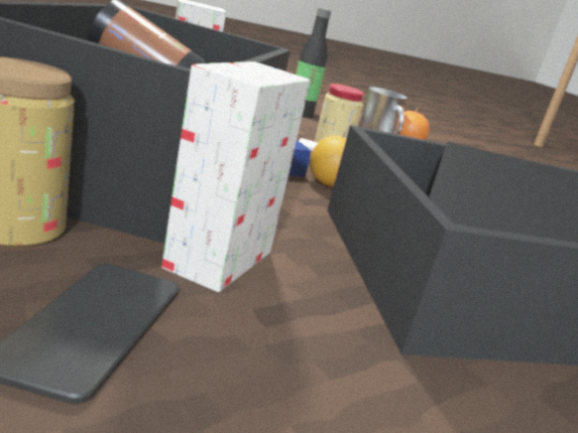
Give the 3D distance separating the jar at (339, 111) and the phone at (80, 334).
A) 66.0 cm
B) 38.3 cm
A
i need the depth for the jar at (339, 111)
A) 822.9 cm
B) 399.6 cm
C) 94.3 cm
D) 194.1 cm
C
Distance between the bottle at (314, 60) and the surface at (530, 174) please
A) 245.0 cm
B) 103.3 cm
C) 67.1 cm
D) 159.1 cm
C
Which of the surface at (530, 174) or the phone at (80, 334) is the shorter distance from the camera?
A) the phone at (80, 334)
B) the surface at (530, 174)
A
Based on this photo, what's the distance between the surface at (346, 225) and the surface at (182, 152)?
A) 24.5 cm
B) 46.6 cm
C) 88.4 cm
A
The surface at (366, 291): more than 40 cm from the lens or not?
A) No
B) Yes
B
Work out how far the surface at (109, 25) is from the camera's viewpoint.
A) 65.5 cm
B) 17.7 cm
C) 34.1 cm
A
